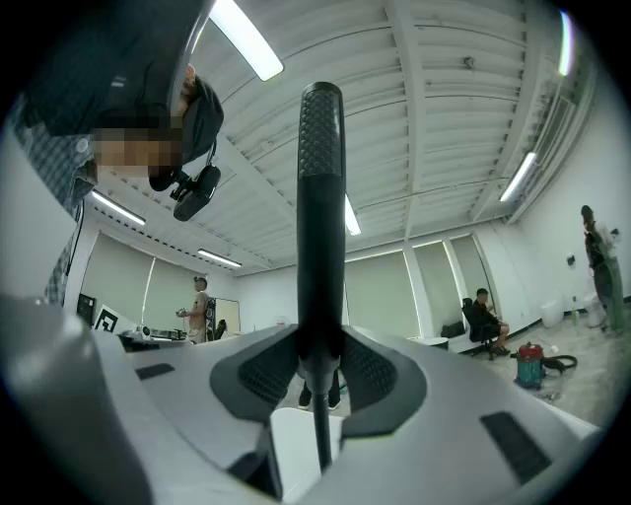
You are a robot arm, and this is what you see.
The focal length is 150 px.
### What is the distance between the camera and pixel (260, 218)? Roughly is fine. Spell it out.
two hundred ninety-four centimetres

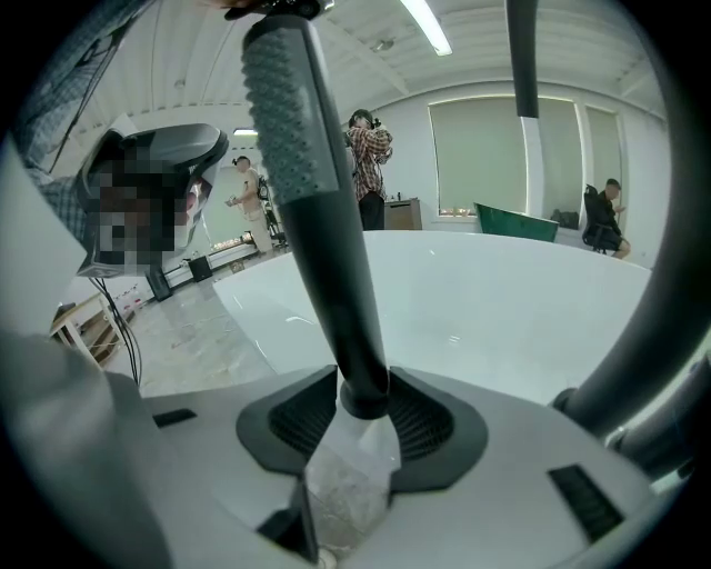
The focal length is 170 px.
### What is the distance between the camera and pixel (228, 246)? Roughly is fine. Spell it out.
four hundred five centimetres

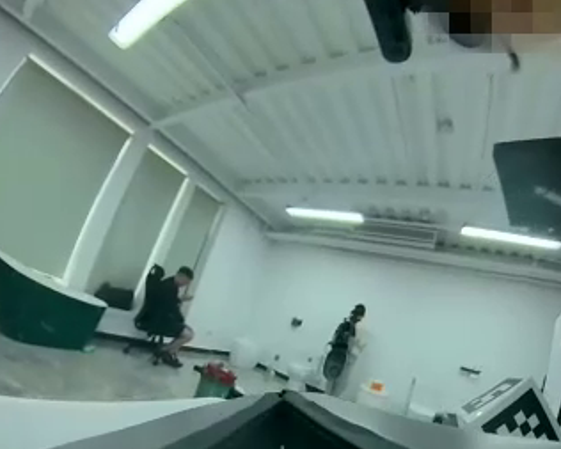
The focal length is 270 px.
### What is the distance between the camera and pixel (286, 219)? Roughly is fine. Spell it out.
five hundred forty-two centimetres

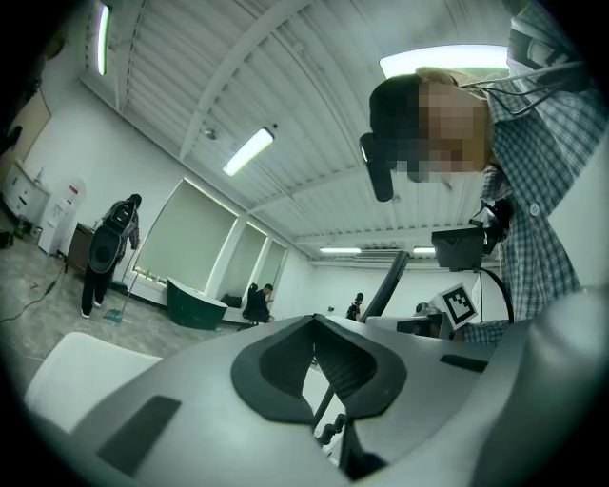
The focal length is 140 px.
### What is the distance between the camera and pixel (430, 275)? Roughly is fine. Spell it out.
three hundred thirty-seven centimetres

